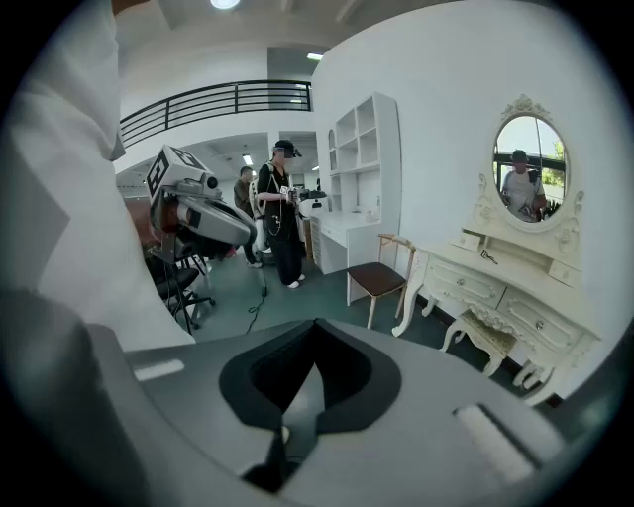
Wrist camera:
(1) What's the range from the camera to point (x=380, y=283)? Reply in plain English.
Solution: In camera coordinates, point (x=380, y=283) has a depth of 107.0 centimeters.
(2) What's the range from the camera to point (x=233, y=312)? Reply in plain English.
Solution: In camera coordinates, point (x=233, y=312) has a depth of 140.2 centimeters.
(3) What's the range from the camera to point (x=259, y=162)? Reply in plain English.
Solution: In camera coordinates, point (x=259, y=162) has a depth of 392.0 centimeters.
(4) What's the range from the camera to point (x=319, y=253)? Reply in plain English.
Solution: In camera coordinates, point (x=319, y=253) has a depth of 199.0 centimeters.
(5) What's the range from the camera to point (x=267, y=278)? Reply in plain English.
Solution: In camera coordinates, point (x=267, y=278) has a depth of 200.9 centimeters.
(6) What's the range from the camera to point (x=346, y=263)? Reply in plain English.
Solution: In camera coordinates, point (x=346, y=263) has a depth of 206.7 centimeters.
